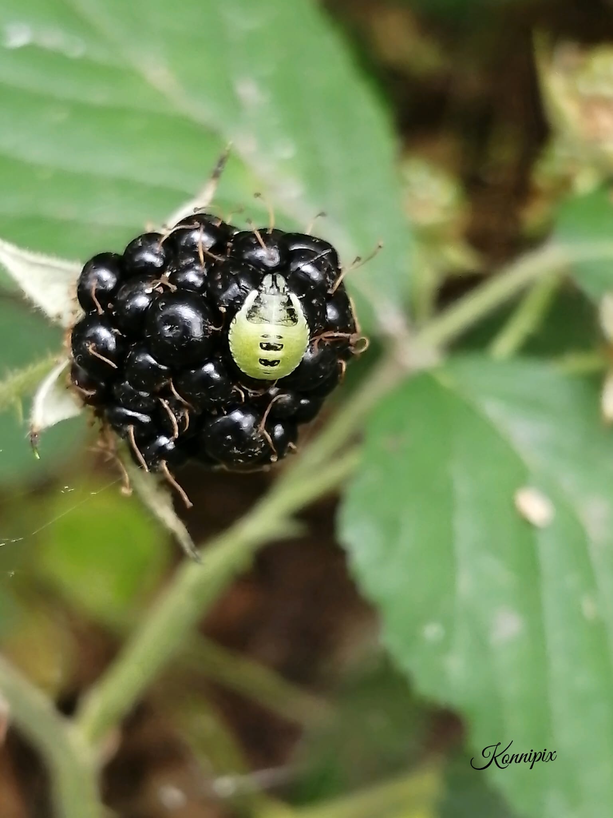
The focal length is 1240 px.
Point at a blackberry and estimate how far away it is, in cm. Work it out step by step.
Position in the image: (210, 343)
Opposite edges: (70, 375), (352, 311)
Apparent size = sqrt((352 - 70)^2 + (375 - 311)^2) = 289 px
True size: about 2.0 cm
Distance from the camera = focal length * true size / apparent size = 1240 * 2.0 / 289 = 8.6 cm
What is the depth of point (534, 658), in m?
0.11
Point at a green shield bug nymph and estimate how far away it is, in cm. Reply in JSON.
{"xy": [269, 331], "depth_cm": 8.2}
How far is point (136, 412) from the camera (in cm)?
8.7
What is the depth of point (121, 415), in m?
0.09
